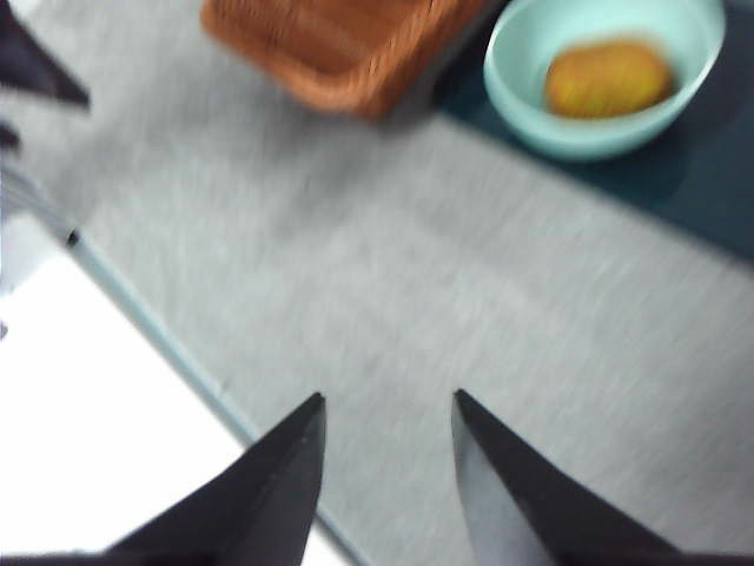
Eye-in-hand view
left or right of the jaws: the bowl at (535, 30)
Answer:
right
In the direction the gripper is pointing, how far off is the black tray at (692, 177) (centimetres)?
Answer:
20.1 centimetres
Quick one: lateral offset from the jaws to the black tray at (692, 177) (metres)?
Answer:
right: 0.174 metres
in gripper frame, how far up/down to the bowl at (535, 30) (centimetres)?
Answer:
up: 9.8 centimetres
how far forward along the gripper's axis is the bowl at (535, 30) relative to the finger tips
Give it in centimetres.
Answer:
26.8 centimetres
